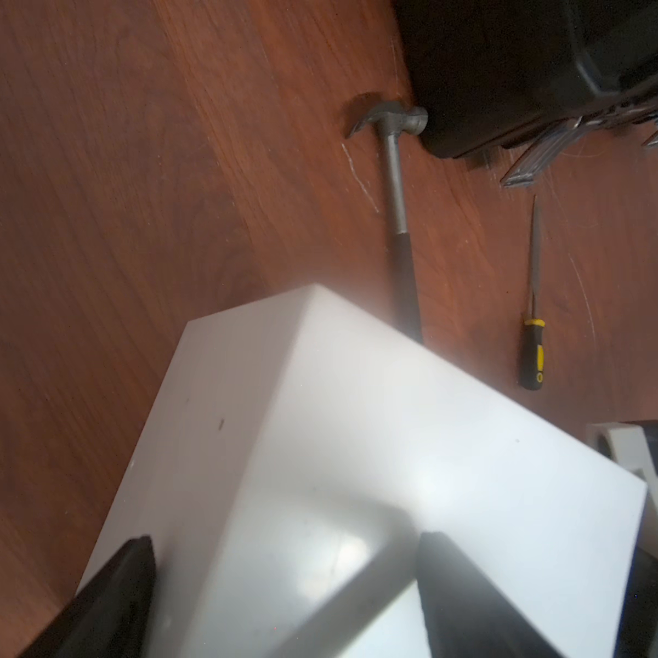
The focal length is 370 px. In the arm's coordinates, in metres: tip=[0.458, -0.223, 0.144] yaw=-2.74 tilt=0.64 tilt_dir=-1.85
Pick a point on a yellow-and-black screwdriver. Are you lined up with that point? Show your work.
Yellow-and-black screwdriver: at (532, 350)
Spot straight below the gripper: (289, 543)
Gap right in the picture ≈ 0.300 m
Gap up in the picture ≈ 0.039 m
Picture right, in the arm's axes = (cos(yaw), sin(yaw)) = (cos(-2.74), sin(-2.74)) = (-0.920, -0.391)
Picture up, in the arm's axes = (-sin(yaw), cos(yaw)) = (0.391, -0.920)
Move = gap right × picture right + gap up × picture up = 0.300 × (-0.920, -0.391) + 0.039 × (0.391, -0.920) = (-0.261, -0.153) m
Goal = tip + move = (0.458, -0.223) + (-0.261, -0.153) = (0.197, -0.376) m
Distance to move = √((-0.261)² + (-0.153)²) = 0.303 m
Lined up (within 0.02 m)? 0.303 ≥ 0.02, so no
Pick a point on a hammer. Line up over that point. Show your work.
Hammer: at (396, 122)
Spot straight below the gripper: (289, 543)
Gap right in the picture ≈ 0.136 m
Gap up in the picture ≈ 0.192 m
Picture right, in the arm's axes = (cos(yaw), sin(yaw)) = (cos(-2.74), sin(-2.74)) = (-0.920, -0.391)
Picture up, in the arm's axes = (-sin(yaw), cos(yaw)) = (0.391, -0.920)
Move = gap right × picture right + gap up × picture up = 0.136 × (-0.920, -0.391) + 0.192 × (0.391, -0.920) = (-0.050, -0.230) m
Goal = tip + move = (0.458, -0.223) + (-0.050, -0.230) = (0.408, -0.453) m
Distance to move = √((-0.050)² + (-0.230)²) = 0.235 m
Lined up already (within 0.02 m)? 0.235 ≥ 0.02, so no
